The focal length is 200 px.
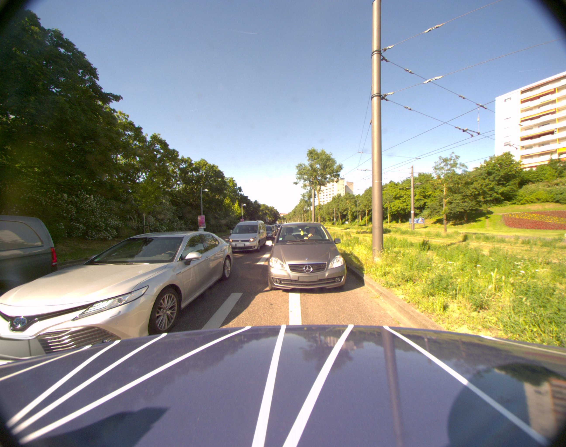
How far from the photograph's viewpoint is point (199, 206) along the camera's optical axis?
1213 inches

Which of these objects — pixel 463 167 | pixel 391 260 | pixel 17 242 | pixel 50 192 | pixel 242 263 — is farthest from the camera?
pixel 463 167

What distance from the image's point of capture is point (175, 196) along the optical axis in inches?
1104

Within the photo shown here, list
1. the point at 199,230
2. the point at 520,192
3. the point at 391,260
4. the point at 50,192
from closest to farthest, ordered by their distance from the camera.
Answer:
the point at 391,260 < the point at 50,192 < the point at 199,230 < the point at 520,192

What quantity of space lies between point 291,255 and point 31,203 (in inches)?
686

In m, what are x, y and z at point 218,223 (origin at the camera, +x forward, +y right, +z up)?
(40.84, -13.41, 0.47)

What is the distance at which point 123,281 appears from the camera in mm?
2885

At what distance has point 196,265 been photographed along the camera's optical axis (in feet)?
11.7

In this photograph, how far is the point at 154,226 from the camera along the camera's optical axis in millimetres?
19536

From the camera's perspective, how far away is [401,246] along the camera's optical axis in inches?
420

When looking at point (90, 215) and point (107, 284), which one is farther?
point (90, 215)

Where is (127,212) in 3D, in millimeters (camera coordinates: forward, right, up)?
(17763, -13979, 1169)

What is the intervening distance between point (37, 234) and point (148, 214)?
21073 mm

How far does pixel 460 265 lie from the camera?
5854mm

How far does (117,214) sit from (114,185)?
3.07m

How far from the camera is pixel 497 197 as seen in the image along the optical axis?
116 ft

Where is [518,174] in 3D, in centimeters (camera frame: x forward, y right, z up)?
(3763, 4442, 966)

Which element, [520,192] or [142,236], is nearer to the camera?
[142,236]

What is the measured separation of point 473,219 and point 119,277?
4846cm

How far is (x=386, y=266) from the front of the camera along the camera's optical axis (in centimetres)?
576

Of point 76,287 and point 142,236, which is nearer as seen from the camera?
point 76,287

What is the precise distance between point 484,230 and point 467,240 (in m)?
22.7

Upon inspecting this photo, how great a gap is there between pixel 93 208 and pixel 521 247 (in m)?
28.2
